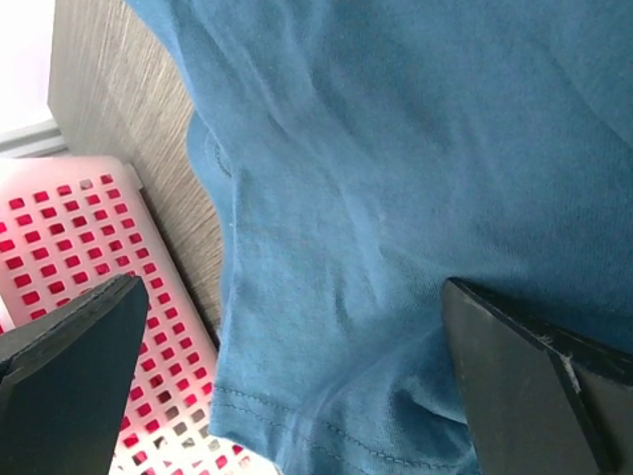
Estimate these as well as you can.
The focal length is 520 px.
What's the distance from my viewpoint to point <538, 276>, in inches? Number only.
4.5
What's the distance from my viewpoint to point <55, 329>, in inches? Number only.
3.9
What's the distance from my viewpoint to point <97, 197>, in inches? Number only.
12.6
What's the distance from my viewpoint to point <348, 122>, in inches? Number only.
5.5
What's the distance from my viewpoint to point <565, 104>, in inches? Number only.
4.0
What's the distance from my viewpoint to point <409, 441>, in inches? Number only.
5.8
